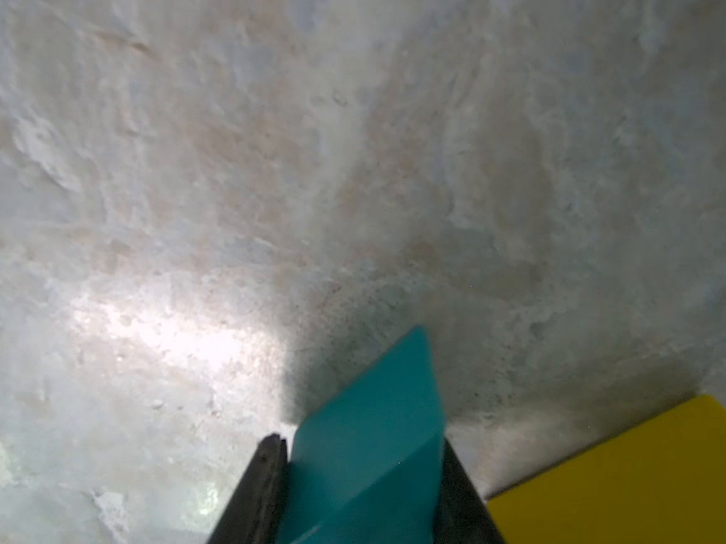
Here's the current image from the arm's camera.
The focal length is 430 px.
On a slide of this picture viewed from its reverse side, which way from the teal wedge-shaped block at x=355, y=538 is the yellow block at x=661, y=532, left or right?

left

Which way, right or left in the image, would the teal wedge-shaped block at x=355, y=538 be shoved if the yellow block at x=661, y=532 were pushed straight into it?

left

